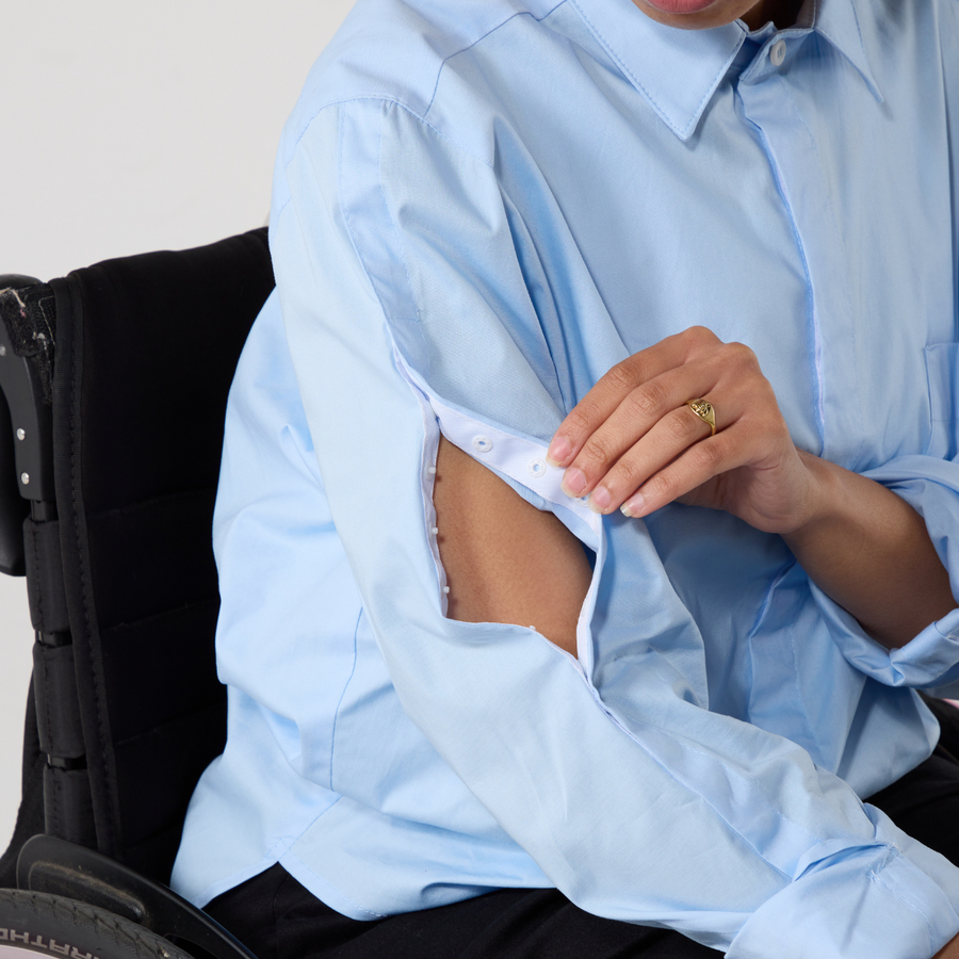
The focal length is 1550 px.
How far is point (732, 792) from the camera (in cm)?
86.1
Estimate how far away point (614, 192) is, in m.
0.94
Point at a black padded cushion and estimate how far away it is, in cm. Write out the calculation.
Location: (147, 521)
Endpoints: (136, 867), (158, 255)
Span in the image = sqrt((158 - 136)**2 + (867 - 255)**2) = 612 px
True span ~ 41.5 cm
Depth = focal length * true span / span in the image = 1550 * 41.5 / 612 = 105.1 cm
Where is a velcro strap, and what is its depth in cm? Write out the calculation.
Location: (57, 701)
Endpoints: (49, 646), (64, 758)
Span in the image = sqrt((64 - 49)**2 + (758 - 646)**2) = 113 px
True span ~ 7.4 cm
Depth = focal length * true span / span in the image = 1550 * 7.4 / 113 = 101.5 cm
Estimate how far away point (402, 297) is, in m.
0.85
